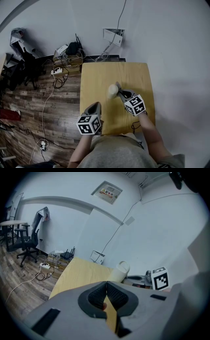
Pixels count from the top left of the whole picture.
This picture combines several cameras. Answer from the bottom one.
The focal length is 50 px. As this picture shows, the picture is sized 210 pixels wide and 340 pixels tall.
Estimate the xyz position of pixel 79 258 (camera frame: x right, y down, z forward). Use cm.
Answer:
(-23.9, 2.1, 42.6)

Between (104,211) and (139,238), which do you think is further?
(104,211)

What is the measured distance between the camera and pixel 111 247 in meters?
1.053

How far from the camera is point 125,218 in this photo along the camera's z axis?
2.630ft

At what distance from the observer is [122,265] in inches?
7.74

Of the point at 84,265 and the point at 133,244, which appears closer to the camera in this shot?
the point at 84,265

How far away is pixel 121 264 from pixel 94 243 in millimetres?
861

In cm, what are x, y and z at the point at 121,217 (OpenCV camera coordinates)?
(30.3, -75.2, 79.0)

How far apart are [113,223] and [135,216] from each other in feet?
1.509

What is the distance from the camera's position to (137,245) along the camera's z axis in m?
0.569

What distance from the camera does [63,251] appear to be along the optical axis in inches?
36.23

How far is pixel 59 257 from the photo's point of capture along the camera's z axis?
0.737m

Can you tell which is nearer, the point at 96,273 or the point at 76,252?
the point at 96,273

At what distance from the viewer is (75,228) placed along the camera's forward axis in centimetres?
81.7

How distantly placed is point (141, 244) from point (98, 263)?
0.818 m

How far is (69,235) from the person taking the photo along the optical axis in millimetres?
843

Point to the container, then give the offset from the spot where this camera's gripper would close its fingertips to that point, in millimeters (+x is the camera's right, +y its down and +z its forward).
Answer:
[119,271], offset (44, 3, 64)

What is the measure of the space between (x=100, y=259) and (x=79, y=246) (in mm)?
511
